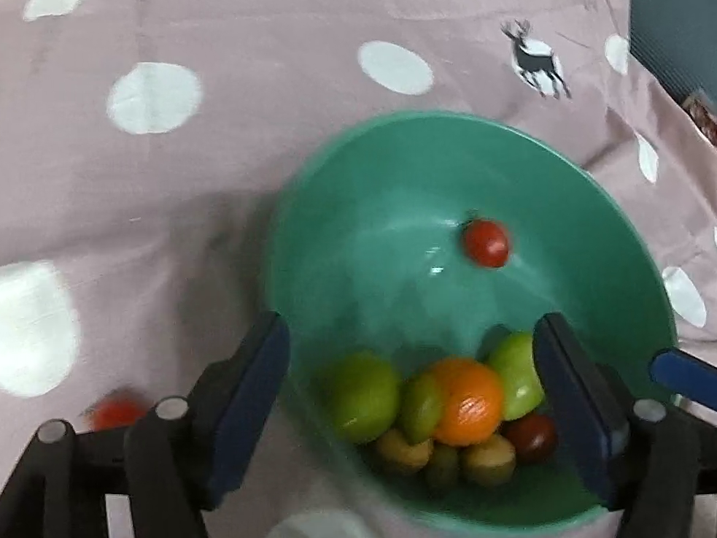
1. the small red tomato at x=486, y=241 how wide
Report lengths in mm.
Side to side, the width of the small red tomato at x=486, y=241 is about 32 millimeters.
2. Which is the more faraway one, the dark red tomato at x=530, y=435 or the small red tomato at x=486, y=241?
Measured from the camera, the farther of the dark red tomato at x=530, y=435 and the small red tomato at x=486, y=241 is the small red tomato.
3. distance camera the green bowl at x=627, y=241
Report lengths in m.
Along the camera's viewing axis, the green bowl at x=627, y=241 is 0.240 meters out.
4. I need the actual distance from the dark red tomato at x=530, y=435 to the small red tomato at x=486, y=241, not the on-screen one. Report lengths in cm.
The estimated distance from the small red tomato at x=486, y=241 to the dark red tomato at x=530, y=435 is 11.5 centimeters.
